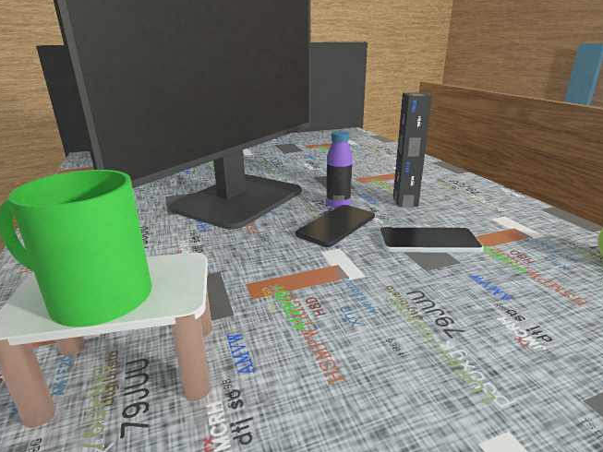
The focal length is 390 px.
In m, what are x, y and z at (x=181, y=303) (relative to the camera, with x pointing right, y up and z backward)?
(-0.097, -0.062, -0.316)

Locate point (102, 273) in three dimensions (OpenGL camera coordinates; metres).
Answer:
(-0.142, -0.034, -0.280)

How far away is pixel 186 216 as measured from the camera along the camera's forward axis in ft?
2.227

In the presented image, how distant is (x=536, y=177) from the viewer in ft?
3.286

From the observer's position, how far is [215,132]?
0.648 meters

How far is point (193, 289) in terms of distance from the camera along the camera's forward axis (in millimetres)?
333

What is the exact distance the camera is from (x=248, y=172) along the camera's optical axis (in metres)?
0.901

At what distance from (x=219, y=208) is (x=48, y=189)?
0.391 m

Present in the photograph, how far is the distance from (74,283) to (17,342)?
64 millimetres

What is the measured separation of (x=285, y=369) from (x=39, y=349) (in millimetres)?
251

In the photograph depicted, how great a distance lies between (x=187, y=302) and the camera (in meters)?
0.317

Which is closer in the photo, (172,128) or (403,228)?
(172,128)

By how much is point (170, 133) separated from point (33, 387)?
37.2cm

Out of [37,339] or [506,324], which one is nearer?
[37,339]

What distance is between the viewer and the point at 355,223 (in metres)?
0.632

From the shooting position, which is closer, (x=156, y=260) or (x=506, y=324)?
(x=156, y=260)

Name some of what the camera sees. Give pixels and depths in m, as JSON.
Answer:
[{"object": "bottle", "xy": [339, 171], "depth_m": 0.679}, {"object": "phone", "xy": [428, 240], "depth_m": 0.578}, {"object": "monitor", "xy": [186, 60], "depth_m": 0.564}]

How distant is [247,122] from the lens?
712 millimetres
